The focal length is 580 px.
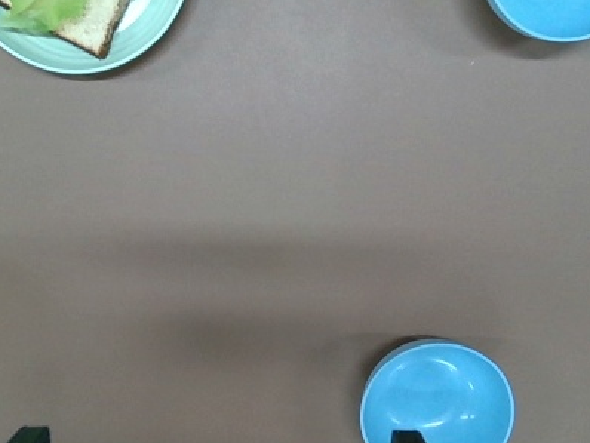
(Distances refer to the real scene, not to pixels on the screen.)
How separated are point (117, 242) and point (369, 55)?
11.14 inches

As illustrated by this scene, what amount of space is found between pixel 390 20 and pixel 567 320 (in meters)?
0.32

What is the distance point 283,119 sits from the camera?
0.51m

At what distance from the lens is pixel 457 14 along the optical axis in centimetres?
50.6

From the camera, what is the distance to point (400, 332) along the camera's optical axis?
1.805 ft

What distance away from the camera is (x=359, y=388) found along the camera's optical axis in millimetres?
558

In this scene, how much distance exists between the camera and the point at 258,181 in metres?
0.52

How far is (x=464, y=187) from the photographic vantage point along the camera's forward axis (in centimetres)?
53.0

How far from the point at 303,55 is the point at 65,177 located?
24.0 centimetres

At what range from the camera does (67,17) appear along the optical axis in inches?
18.48

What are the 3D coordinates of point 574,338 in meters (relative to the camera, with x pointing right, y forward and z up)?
(0.264, 0.558, -0.111)

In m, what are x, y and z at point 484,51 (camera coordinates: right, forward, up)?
(0.164, 0.512, 0.149)

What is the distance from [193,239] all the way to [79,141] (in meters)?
0.14

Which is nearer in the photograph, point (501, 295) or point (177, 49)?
point (177, 49)

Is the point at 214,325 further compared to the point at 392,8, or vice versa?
the point at 214,325

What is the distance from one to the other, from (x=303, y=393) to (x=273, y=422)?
4.2 centimetres

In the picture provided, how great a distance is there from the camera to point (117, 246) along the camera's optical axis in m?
0.53

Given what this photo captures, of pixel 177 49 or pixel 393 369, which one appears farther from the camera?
pixel 393 369

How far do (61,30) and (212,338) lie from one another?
30.7 cm

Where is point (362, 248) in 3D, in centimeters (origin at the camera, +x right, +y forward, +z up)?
(6.1, 53.5, -2.5)

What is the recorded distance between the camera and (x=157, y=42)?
498mm
